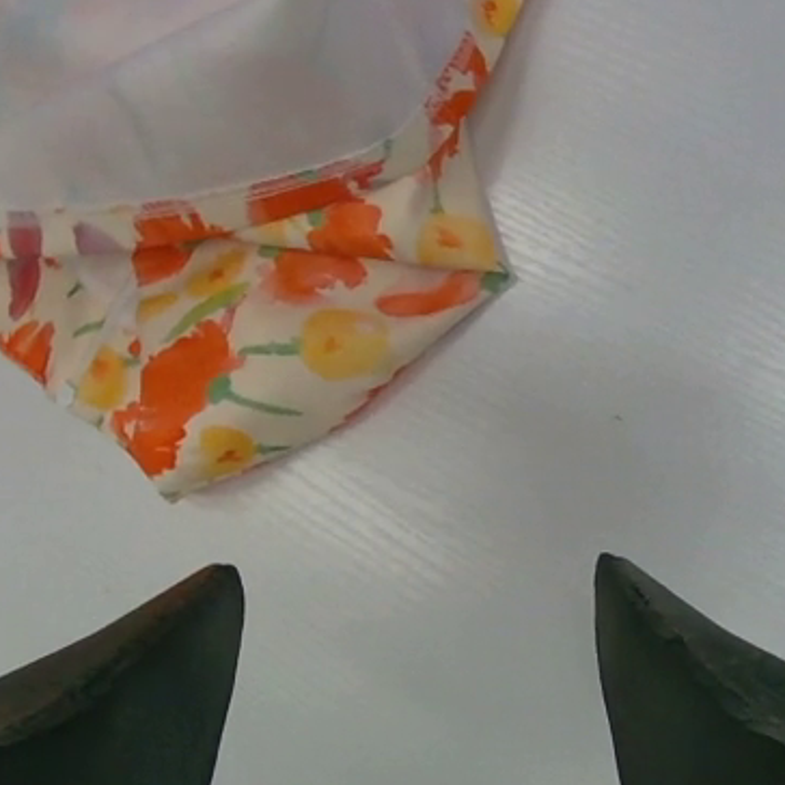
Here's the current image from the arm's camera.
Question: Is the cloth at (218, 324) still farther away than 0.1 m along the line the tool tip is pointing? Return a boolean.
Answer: True

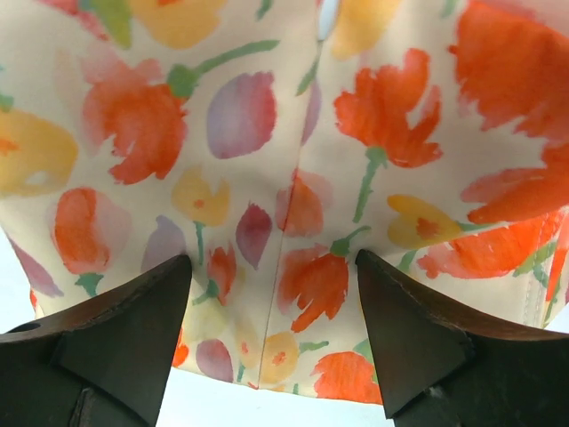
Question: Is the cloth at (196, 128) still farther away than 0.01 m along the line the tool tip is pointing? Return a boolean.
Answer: True

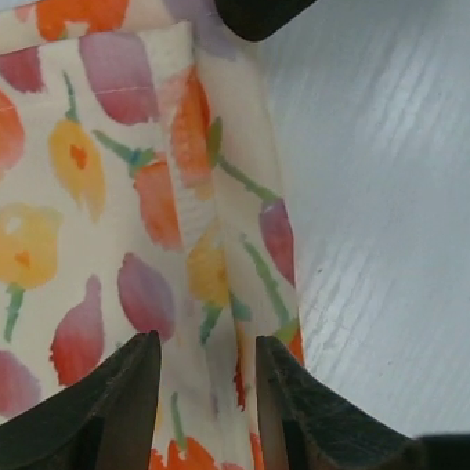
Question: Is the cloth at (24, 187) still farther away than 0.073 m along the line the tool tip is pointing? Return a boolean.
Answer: False

